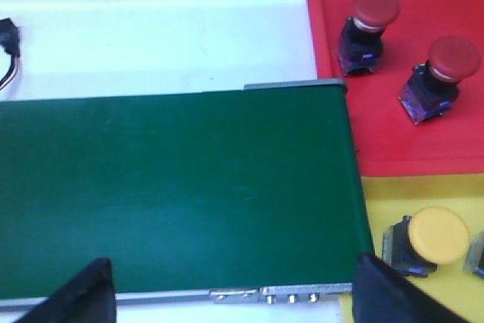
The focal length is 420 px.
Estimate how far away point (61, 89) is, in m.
0.400
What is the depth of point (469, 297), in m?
0.330
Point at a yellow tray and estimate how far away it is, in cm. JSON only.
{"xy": [477, 196], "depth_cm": 35.4}
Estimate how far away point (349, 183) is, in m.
0.292
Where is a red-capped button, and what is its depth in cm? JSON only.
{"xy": [454, 57], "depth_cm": 31.7}
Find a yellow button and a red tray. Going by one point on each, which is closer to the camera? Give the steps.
Yellow button: pixel (437, 232), depth ≈ 27.1 cm
Red tray: pixel (464, 141), depth ≈ 37.5 cm
Depths: 27.1 < 37.5
Closer to the camera: yellow button
